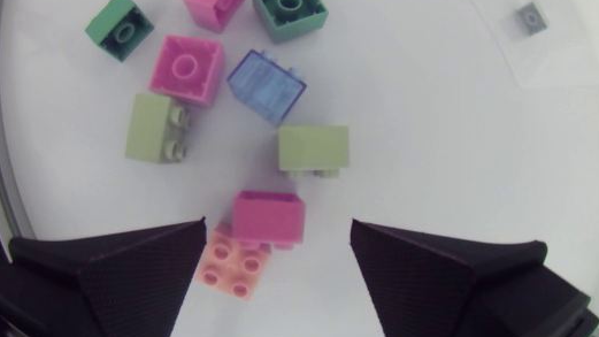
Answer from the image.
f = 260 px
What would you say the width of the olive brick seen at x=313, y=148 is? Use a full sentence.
The olive brick seen at x=313, y=148 is approximately 2.0 cm in width.
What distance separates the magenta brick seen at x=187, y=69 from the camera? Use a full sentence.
The magenta brick seen at x=187, y=69 sits 12.5 cm from the camera.
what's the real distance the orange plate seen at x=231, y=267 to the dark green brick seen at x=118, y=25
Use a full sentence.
The direct distance between the orange plate and the dark green brick seen at x=118, y=25 works out to 14.8 cm.
